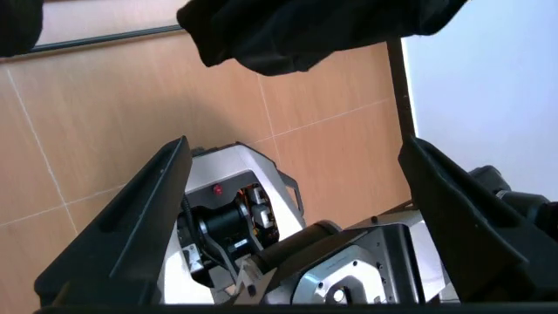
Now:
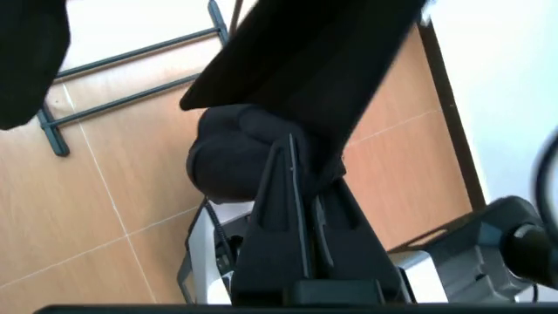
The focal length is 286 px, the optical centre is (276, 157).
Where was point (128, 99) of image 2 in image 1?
[74, 44]
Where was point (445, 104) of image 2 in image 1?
[399, 94]
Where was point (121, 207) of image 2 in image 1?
[59, 171]
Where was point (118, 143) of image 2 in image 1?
[58, 95]
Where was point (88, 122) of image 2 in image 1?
[17, 65]
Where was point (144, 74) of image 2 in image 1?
[95, 17]
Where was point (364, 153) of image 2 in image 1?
[325, 133]
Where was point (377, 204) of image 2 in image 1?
[334, 184]
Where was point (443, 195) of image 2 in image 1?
[389, 179]
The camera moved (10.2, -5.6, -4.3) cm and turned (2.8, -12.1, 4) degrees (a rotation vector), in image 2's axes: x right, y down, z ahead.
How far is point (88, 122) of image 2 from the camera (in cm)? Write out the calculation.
In image 1: (17, 65)
Lens distortion: small
Corrected for the turn = (17, 65) rotated by (-2.8, 12.1, -4) degrees = (108, 106)
Parallax in x = 108 - 88 = 20 px
Pixels from centre = 108 - 276 = -168 px
Depth = (focal length * move right - pixels from centre * move ahead) / parallax = (286 * 10.2 - (-168) * (-4.3)) / 20 = (2917.2 - 722.4) / 20 = 2194.8 / 20 = 109.7 cm
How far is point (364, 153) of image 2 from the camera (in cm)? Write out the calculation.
In image 1: (325, 133)
Lens distortion: small
Corrected for the turn = (325, 133) rotated by (-2.8, 12.1, -4) degrees = (389, 140)
Parallax in x = 389 - 364 = 25 px
Pixels from centre = 389 - 276 = 113 px
Depth = (focal length * move right - pixels from centre * move ahead) / parallax = (286 * 10.2 - 113 * (-4.3)) / 25 = (2917.2 - (-485.9)) / 25 = 3403.1 / 25 = 136.1 cm
